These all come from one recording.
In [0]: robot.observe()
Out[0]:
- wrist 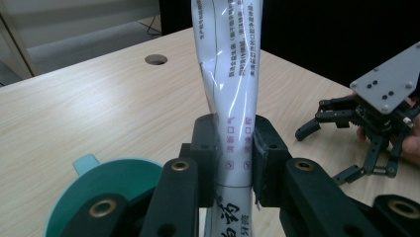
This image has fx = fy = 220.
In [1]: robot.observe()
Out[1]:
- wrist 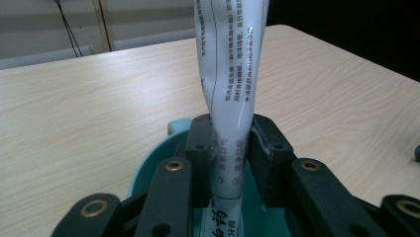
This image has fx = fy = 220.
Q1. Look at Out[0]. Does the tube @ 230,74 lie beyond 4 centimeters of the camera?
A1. yes

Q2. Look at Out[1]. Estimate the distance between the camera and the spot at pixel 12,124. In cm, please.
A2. The estimated depth of the spot at pixel 12,124 from the camera is 24.4 centimeters.

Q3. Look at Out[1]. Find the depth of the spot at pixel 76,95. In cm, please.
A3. The range from the camera to the spot at pixel 76,95 is 29.3 centimeters.

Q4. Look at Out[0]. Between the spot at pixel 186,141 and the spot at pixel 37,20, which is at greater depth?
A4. When the spot at pixel 186,141 and the spot at pixel 37,20 are compared by camera distance, the farther is the spot at pixel 37,20.

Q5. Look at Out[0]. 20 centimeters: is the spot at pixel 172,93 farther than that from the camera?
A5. yes

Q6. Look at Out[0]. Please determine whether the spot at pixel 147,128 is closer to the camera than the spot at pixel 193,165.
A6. no

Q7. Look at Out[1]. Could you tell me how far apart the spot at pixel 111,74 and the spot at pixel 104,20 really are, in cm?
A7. The segment joining the spot at pixel 111,74 and the spot at pixel 104,20 has a length of 116.3 centimeters.

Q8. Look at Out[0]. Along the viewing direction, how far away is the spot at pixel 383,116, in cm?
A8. The camera is separated from the spot at pixel 383,116 by 26.0 centimeters.

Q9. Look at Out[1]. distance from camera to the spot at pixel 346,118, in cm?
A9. The spot at pixel 346,118 sits 31.2 centimeters from the camera.

